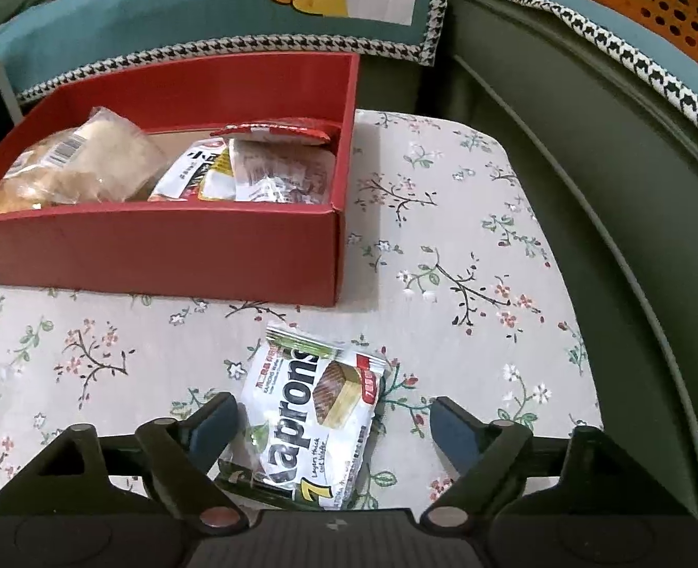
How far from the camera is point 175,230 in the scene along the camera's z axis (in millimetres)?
155

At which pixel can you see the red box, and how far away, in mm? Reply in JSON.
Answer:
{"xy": [156, 255], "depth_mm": 169}

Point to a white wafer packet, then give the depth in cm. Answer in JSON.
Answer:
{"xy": [311, 420], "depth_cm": 14.9}

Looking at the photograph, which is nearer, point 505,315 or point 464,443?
point 464,443

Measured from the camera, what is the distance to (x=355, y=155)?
0.28 m

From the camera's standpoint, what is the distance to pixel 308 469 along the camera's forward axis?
13.7cm

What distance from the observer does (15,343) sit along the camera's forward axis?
0.574 feet

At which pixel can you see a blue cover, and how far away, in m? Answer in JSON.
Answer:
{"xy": [183, 21], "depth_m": 0.401}

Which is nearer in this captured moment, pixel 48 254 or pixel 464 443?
pixel 464 443

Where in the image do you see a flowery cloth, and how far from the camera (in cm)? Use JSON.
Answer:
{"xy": [466, 213], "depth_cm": 24.7}

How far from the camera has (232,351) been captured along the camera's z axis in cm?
18.3

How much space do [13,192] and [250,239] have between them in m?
0.18

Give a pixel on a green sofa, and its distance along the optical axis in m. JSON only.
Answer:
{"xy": [569, 173], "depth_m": 0.304}

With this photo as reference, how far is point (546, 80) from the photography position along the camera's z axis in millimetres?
303

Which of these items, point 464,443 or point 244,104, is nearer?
point 464,443

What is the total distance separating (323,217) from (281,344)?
0.201 ft

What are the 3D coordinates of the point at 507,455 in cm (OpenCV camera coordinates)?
(3.6, 3.7, 7.5)

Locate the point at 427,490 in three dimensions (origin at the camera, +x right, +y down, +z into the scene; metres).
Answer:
(0.035, 0.088, 0.147)

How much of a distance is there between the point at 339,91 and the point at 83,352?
0.824ft

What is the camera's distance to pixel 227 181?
20.7cm

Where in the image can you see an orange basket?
[673, 6]

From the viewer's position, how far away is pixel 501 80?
1.275ft

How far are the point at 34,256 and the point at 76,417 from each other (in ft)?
0.32
